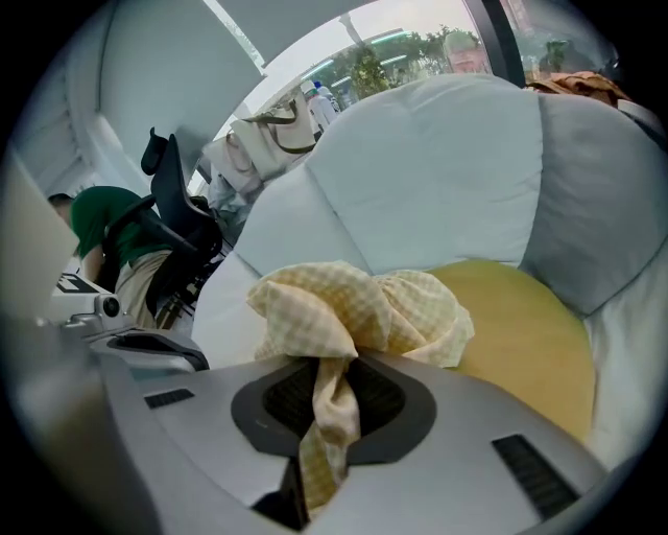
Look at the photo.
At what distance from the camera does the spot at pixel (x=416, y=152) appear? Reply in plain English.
The z-distance from the camera to the spot at pixel (x=416, y=152) is 20.3 centimeters.
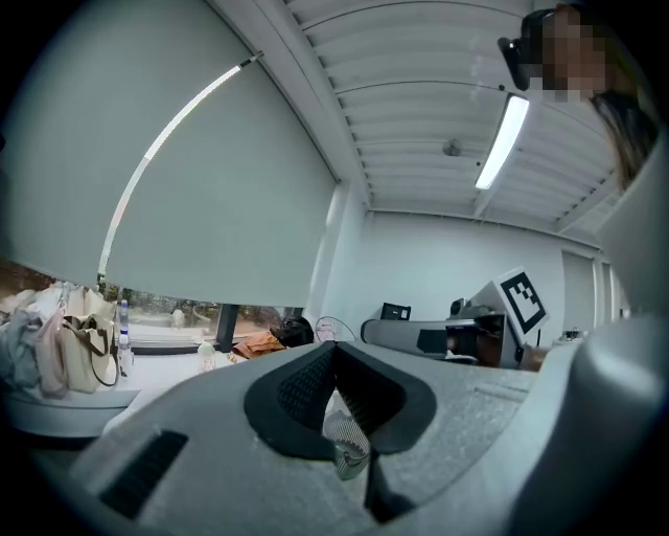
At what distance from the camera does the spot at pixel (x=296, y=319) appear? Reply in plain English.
The z-distance from the camera to the spot at pixel (x=296, y=319) is 153.8 centimeters.
